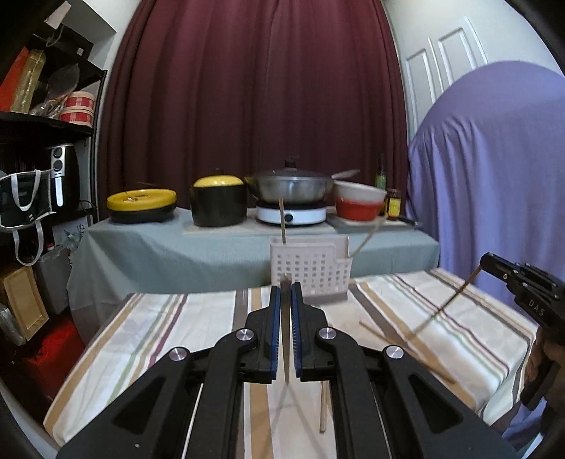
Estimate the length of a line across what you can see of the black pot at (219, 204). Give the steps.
True size: about 20.5 cm
Edges: (190, 198), (247, 198)
Size in pixels = 247 - 190 = 57 px
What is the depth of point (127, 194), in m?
0.70
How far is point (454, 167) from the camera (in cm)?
68.5
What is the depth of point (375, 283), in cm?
57.9
